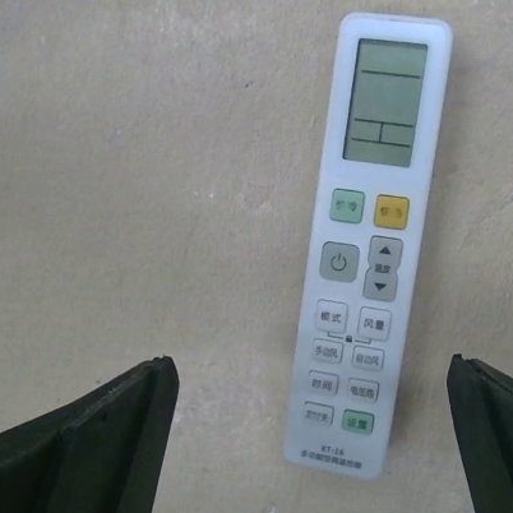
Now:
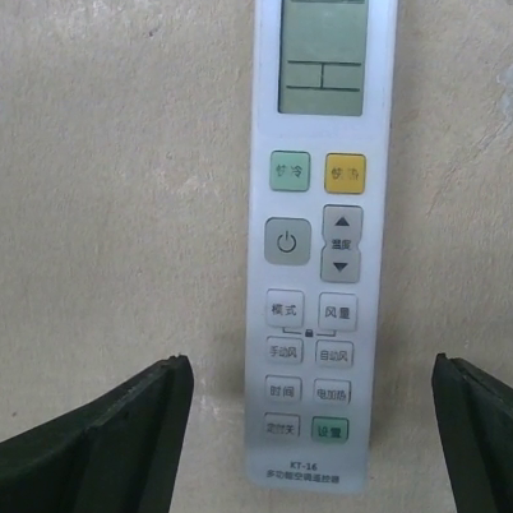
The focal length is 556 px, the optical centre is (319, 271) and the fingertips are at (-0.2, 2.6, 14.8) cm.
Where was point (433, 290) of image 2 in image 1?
[457, 315]
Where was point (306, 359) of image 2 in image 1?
[344, 360]
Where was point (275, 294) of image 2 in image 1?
[324, 303]
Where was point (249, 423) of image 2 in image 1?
[291, 409]
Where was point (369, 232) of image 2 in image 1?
[406, 261]
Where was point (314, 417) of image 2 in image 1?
[346, 410]
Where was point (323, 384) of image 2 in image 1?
[356, 383]
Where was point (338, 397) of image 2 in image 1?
[368, 395]
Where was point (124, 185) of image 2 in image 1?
[211, 204]
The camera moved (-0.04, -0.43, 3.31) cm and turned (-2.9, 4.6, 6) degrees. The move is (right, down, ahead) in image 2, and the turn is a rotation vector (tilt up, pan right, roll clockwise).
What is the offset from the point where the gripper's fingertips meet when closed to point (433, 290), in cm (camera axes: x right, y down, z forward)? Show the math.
In image 1: (457, 315)
Lens distortion: small
Without the rotation = (457, 315) rotated by (2.9, -4.6, -6) degrees = (413, 274)
Shift in x = 413 - 433 = -20 px
Pixels from centre = 413 - 319 = 94 px
Depth = (focal length * move right - pixels from centre * move ahead) / shift = (556 * (-0.04) - 94 * 3.31) / (-20) = (-22.24 - 311.14) / (-20) = -333.38 / (-20) = 16.7 cm
Right of the camera = (x - centre x) * depth / focal length = (433 - 319) * 16.7 / 556 = 3.4 cm
Down from the camera = (y - centre y) * depth / focal length = (290 - 271) * 16.7 / 556 = 0.6 cm
From the fingertips = (right, down, depth) - fingertips = (3.4, 0.6, 16.7) - (-0.2, 2.6, 14.8) = (3.6, -2.0, 1.9) cm
Would closing now pinch that exact spot? no
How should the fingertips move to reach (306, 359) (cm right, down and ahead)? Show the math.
In image 1: (344, 360)
Lens distortion: small
Without the rotation = (344, 360) rotated by (2.9, -4.6, -6) degrees = (307, 331)
Shift in y = 331 - 359 = -28 px
Pixels from centre = 331 - 271 = 60 px
Depth = (focal length * move down - pixels from centre * move ahead) / shift = (556 * (-0.43) - 60 * 3.31) / (-28) = (-239.08 - 198.6) / (-28) = -437.68 / (-28) = 15.6 cm
Right of the camera = (x - centre x) * depth / focal length = (306 - 319) * 15.6 / 556 = -0.4 cm
Down from the camera = (y - centre y) * depth / focal length = (359 - 271) * 15.6 / 556 = 2.5 cm
From the fingertips = (right, down, depth) - fingertips = (-0.4, 2.5, 15.6) - (-0.2, 2.6, 14.8) = (-0.2, -0.1, 0.8) cm
Would closing now pinch that exact spot? maybe
